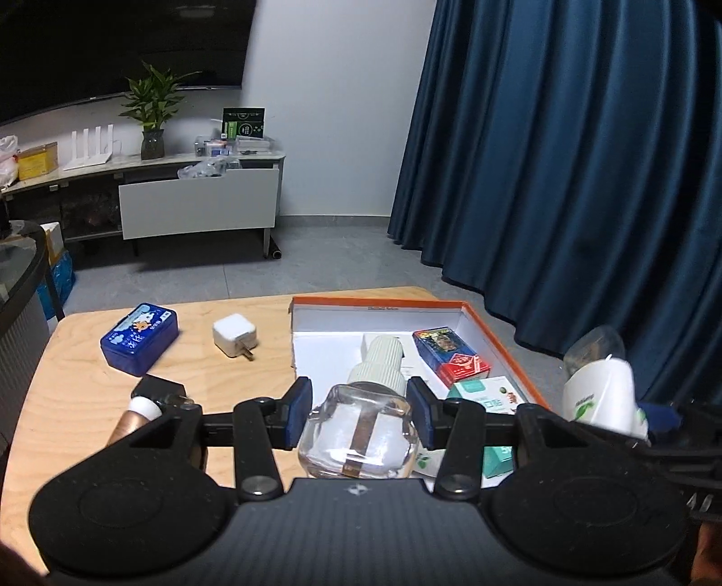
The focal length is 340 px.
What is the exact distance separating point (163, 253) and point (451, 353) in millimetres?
1391

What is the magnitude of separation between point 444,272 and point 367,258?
0.371 m

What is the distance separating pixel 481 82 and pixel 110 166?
5.128 feet

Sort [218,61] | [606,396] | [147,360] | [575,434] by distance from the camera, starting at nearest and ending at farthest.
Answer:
[575,434]
[606,396]
[147,360]
[218,61]

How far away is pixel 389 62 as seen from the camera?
1.373m

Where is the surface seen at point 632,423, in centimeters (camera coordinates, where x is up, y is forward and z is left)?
(-6.4, 13.5, -15.3)

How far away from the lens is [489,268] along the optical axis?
4.446 ft

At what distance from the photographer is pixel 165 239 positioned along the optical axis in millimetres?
1422

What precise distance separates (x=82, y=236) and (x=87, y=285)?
0.649ft

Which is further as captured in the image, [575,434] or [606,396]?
[606,396]

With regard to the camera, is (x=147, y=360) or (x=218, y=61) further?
(x=218, y=61)

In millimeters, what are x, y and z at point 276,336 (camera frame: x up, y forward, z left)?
(-32, 387, 99)

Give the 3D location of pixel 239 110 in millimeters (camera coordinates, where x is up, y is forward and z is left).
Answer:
(873, 1222, 529)

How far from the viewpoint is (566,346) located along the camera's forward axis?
1.060 meters

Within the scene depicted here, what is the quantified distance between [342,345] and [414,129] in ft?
4.936

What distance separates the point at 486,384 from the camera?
12.62 inches

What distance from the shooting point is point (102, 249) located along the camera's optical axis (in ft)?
4.073

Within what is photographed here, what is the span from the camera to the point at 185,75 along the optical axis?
97.2 centimetres

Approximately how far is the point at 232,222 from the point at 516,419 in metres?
1.233

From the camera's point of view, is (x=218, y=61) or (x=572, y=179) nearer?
(x=572, y=179)

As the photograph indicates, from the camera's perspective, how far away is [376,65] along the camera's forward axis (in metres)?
1.366

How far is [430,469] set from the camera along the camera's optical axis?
23.7 cm

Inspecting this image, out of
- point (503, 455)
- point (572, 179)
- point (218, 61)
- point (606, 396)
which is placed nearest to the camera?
point (606, 396)
